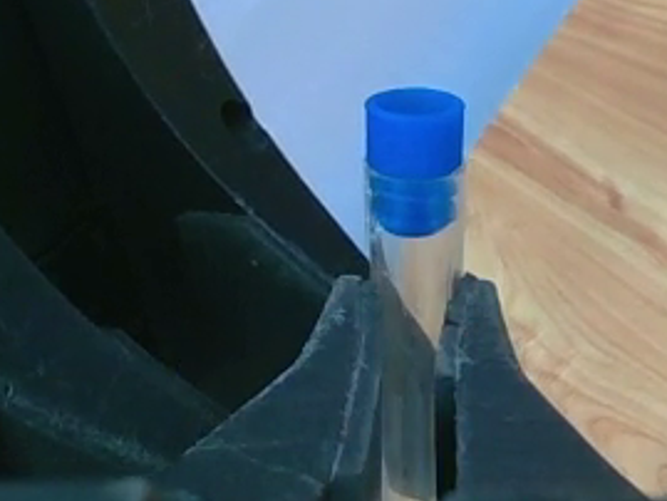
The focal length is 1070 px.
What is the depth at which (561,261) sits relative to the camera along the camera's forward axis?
528 mm

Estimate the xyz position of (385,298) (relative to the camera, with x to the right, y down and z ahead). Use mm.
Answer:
(7, 6, 137)

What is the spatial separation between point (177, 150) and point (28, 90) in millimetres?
25

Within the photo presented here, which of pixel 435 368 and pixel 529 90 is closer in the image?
pixel 435 368

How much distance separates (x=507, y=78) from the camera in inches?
25.87

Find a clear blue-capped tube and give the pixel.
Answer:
[415, 234]

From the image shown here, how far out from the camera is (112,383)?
14.3 centimetres

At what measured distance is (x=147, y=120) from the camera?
16.6 centimetres

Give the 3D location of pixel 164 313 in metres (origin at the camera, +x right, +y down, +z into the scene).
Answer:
(-0.028, 0.010, 0.189)

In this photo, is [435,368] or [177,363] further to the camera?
[177,363]

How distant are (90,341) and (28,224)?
0.116 ft

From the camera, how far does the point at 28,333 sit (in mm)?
140

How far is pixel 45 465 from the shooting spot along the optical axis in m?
0.15

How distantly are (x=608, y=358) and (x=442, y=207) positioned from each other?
374 millimetres

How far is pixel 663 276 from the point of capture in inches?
18.98

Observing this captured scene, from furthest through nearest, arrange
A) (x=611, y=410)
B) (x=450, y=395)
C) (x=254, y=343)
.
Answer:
(x=611, y=410), (x=254, y=343), (x=450, y=395)

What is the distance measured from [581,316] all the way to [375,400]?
1.375ft

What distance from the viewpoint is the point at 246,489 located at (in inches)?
3.21
